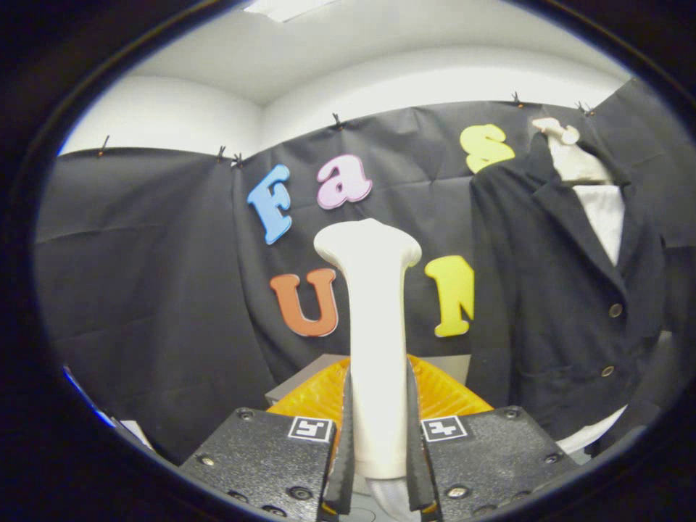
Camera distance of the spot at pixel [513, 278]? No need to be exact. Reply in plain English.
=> The distance from the camera to the spot at pixel [513, 278] is 10 in.
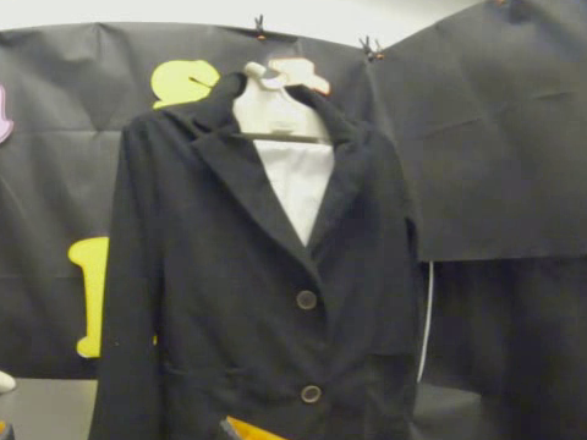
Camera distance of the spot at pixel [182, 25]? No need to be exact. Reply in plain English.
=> The distance from the camera to the spot at pixel [182, 25] is 39 in.
